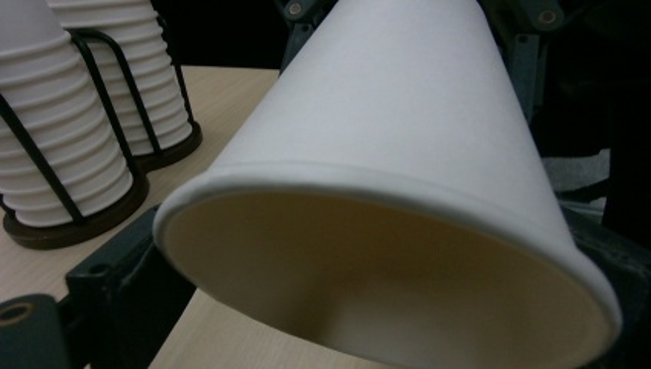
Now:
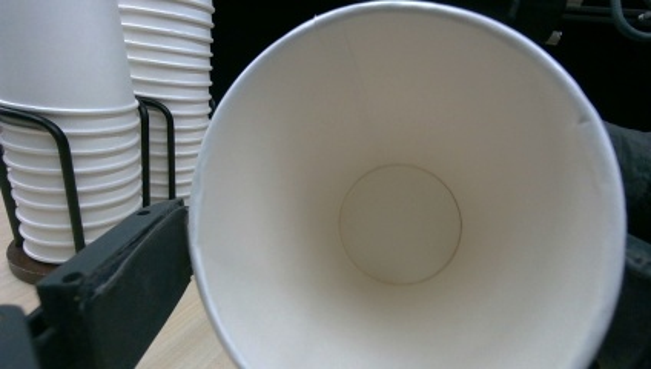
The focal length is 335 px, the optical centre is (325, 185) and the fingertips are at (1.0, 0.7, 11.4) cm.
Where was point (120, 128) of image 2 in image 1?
[58, 68]
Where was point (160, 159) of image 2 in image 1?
[123, 98]
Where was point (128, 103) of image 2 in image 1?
[55, 36]
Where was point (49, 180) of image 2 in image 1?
[4, 142]
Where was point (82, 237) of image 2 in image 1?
[67, 195]
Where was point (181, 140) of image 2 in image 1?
[140, 72]
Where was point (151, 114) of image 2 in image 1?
[93, 48]
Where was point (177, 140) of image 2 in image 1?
[134, 73]
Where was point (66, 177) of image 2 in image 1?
[20, 136]
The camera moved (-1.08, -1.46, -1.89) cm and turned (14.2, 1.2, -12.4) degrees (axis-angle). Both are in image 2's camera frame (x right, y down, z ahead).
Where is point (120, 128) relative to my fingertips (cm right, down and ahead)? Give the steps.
In image 1: (58, 68)
Lens distortion: small
Without the rotation = (58, 68) rotated by (-14.2, -1.2, 12.4) degrees = (87, 103)
Shift in x = 87 − 120 = -33 px
Pixels from centre = 87 − 325 = -238 px
Depth = (focal length × move right − pixels from centre × move ahead) ÷ shift = (335 × (-1.08) − (-238) × (-1.89)) ÷ (-33) = (-361.8 − 449.82) ÷ (-33) = -811.62 ÷ (-33) = 24.6 cm
Right of the camera = (x − centre x) × depth ÷ focal length = (120 − 325) × 24.6 ÷ 335 = -15.1 cm
Down from the camera = (y − centre y) × depth ÷ focal length = (128 − 185) × 24.6 ÷ 335 = -4.2 cm
From the fingertips = (right, down, depth) − fingertips = (-15.1, -4.2, 24.6) − (1.0, 0.7, 11.4) = (-16.1, -4.9, 13.2) cm
Would the fingertips close on that exact spot? no
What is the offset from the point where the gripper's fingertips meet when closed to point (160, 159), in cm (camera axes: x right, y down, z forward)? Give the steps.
In image 1: (123, 98)
Lens distortion: small
Without the rotation = (123, 98) rotated by (-14.2, -1.2, 12.4) degrees = (137, 142)
Shift in x = 137 − 160 = -23 px
Pixels from centre = 137 − 325 = -188 px
Depth = (focal length × move right − pixels from centre × move ahead) ÷ shift = (335 × (-1.08) − (-188) × (-1.89)) ÷ (-23) = (-361.8 − 355.32) ÷ (-23) = -717.12 ÷ (-23) = 31.2 cm
Right of the camera = (x − centre x) × depth ÷ focal length = (160 − 325) × 31.2 ÷ 335 = -15.4 cm
Down from the camera = (y − centre y) × depth ÷ focal length = (159 − 185) × 31.2 ÷ 335 = -2.4 cm
From the fingertips = (right, down, depth) − fingertips = (-15.4, -2.4, 31.2) − (1.0, 0.7, 11.4) = (-16.4, -3.1, 19.8) cm
Would the fingertips close on that exact spot? no
